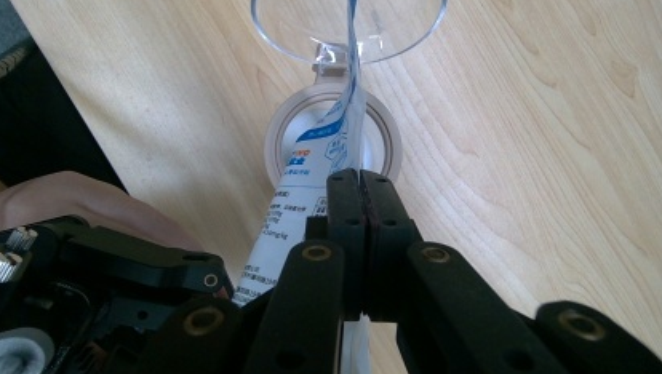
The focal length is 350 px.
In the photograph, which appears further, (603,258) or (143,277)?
(603,258)

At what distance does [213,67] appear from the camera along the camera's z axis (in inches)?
11.00

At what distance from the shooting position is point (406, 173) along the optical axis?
29.6cm

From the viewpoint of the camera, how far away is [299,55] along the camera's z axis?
0.29 m

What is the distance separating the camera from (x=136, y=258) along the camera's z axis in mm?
120

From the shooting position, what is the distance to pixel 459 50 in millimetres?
300

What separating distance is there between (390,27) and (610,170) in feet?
0.77

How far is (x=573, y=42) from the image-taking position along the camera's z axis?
0.31 meters

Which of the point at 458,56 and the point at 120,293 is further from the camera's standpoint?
the point at 458,56

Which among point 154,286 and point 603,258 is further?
point 603,258

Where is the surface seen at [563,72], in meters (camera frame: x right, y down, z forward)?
(0.207, -0.102, 0.310)

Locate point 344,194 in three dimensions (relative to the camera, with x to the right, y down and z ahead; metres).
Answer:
(0.004, 0.002, 0.101)

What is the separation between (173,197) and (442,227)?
0.22 metres

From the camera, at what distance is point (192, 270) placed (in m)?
0.13

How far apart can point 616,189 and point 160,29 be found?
16.46 inches

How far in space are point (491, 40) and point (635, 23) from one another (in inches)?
5.43

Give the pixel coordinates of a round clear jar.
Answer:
(402,24)

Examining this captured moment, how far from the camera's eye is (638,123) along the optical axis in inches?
12.51
